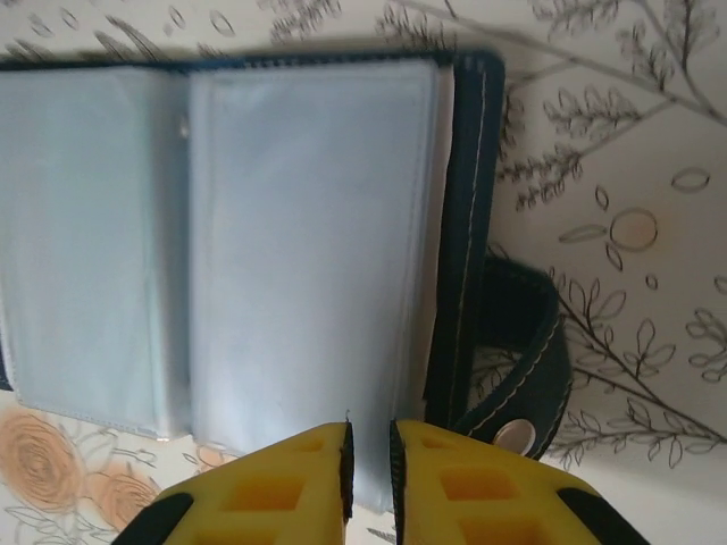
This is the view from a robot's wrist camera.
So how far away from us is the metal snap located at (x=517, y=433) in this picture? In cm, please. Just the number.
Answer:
9.5
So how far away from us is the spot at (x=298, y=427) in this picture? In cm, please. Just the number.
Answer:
10.8
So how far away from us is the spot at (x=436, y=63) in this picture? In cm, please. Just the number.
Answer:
8.4
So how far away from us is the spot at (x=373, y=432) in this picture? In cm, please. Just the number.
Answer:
9.9
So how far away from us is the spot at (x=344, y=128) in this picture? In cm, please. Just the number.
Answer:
9.1
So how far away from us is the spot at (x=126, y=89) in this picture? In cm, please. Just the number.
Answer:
10.9
